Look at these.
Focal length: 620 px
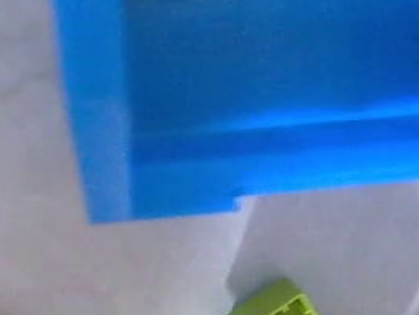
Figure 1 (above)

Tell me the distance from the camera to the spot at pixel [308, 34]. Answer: 21.8 centimetres
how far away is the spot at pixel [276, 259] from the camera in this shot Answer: 23.0 centimetres
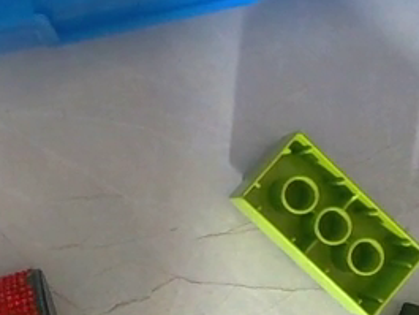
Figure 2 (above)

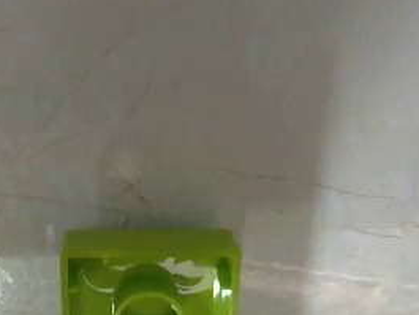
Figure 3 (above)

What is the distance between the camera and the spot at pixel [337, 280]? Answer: 12.9 centimetres
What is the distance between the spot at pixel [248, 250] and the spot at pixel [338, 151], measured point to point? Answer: 2.6 centimetres
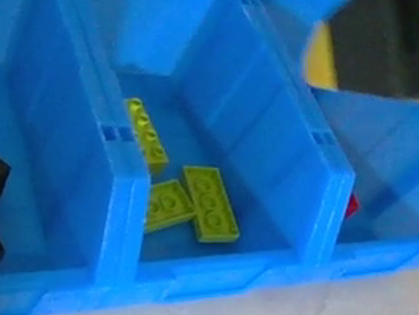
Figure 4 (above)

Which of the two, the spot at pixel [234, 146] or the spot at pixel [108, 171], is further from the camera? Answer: the spot at pixel [234, 146]
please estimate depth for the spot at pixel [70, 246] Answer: 36.8 centimetres
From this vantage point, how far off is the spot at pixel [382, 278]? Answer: 54.1 centimetres
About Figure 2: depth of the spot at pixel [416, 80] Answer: 25.1 centimetres
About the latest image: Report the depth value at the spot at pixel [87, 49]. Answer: 37.1 centimetres
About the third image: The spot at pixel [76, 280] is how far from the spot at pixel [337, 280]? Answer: 5.4 centimetres
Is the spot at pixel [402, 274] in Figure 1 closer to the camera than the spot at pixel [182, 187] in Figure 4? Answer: yep
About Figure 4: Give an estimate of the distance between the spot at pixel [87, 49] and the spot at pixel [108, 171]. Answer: 8.7 centimetres
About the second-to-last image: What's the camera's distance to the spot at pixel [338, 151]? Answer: 12.1 centimetres
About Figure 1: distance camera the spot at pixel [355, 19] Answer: 22.0 centimetres
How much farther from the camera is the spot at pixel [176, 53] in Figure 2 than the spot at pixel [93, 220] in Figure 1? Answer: 7.7 centimetres
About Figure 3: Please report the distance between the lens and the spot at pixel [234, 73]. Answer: 11.3 centimetres
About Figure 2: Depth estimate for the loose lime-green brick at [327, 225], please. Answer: 22.2 centimetres
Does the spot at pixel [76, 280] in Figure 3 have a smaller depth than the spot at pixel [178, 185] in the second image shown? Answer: yep
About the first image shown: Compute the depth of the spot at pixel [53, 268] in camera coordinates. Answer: 21.6 centimetres
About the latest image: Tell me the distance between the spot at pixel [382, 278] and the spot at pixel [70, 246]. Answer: 29.3 centimetres
